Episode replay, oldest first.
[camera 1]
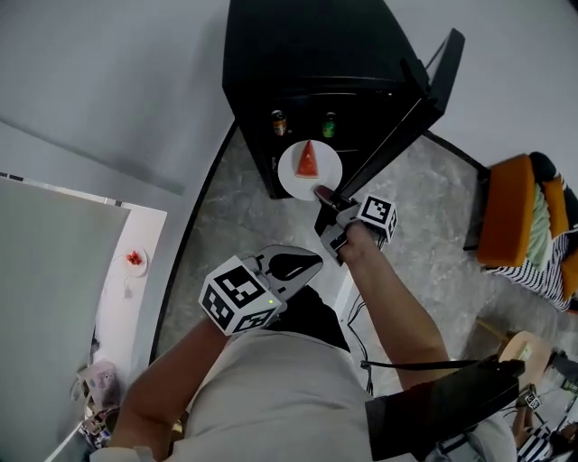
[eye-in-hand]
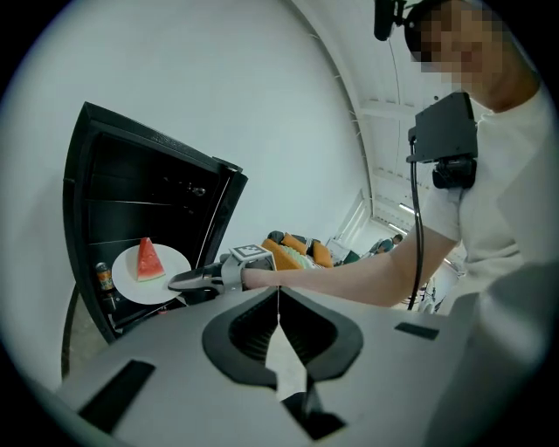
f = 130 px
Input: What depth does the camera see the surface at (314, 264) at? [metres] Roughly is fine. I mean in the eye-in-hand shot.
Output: 2.0 meters.
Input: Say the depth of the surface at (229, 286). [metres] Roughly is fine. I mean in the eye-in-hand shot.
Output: 0.2 meters.
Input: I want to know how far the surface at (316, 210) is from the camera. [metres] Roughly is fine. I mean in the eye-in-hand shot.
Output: 2.1 meters.
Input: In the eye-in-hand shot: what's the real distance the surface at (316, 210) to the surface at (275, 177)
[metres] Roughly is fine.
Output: 1.0 meters.
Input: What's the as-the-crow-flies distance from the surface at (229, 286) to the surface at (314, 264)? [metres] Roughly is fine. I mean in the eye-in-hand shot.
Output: 2.0 meters.
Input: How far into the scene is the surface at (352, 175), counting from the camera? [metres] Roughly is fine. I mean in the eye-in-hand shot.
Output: 2.3 meters.
